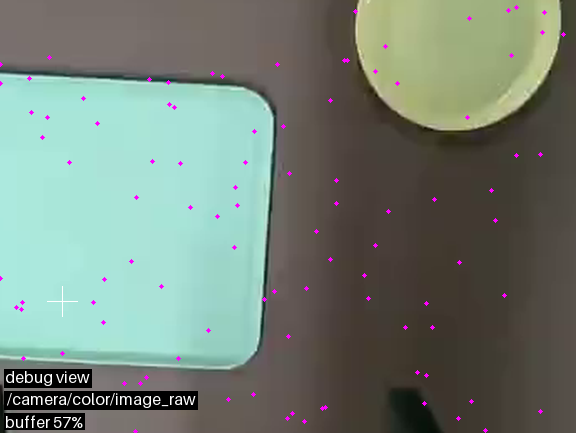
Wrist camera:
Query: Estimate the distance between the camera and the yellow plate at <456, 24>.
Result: Roughly 598 millimeters.
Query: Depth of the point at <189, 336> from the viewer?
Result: Roughly 624 millimeters.
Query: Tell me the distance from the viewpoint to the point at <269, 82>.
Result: Roughly 593 millimeters.
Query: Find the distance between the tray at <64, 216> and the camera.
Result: Roughly 592 millimeters.
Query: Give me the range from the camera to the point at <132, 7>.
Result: Roughly 567 millimeters.
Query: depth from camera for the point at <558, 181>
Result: Roughly 639 millimeters.
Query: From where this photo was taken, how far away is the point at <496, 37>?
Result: Roughly 604 millimeters.
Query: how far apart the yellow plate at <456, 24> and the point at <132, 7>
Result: Roughly 295 millimeters.
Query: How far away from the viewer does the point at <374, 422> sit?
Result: Roughly 661 millimeters.
